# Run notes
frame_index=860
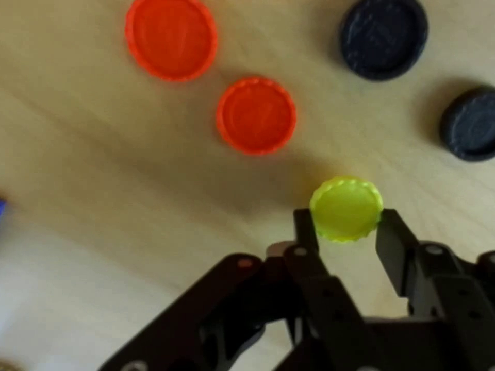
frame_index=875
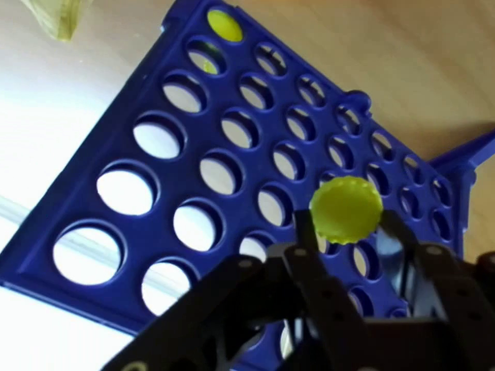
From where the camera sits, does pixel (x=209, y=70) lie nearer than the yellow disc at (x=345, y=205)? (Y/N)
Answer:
N
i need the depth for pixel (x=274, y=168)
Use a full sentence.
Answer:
The distance from the camera to pixel (x=274, y=168) is 199mm.
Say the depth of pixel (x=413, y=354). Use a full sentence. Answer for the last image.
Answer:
Pixel (x=413, y=354) sits 82mm from the camera.
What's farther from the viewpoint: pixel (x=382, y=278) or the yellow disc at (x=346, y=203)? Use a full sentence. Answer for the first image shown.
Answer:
Comparing pixel (x=382, y=278) with the yellow disc at (x=346, y=203), the object at greater depth is pixel (x=382, y=278).
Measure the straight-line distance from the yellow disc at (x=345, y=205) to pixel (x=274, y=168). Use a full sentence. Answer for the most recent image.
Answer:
A string stretched from the yellow disc at (x=345, y=205) to pixel (x=274, y=168) would measure 52mm.
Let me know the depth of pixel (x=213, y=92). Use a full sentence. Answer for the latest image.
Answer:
In camera coordinates, pixel (x=213, y=92) has a depth of 197mm.
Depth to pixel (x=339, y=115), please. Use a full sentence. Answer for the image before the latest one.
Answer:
The camera depth at pixel (x=339, y=115) is 154mm.
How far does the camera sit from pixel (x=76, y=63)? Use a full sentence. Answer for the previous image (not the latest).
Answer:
From the lens, pixel (x=76, y=63) is about 150mm away.
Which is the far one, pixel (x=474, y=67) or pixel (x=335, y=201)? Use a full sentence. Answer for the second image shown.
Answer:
Between pixel (x=474, y=67) and pixel (x=335, y=201), the greater distance from the camera belongs to pixel (x=474, y=67).
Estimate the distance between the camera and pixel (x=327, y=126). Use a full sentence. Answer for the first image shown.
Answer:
The distance between the lens and pixel (x=327, y=126) is 157mm.
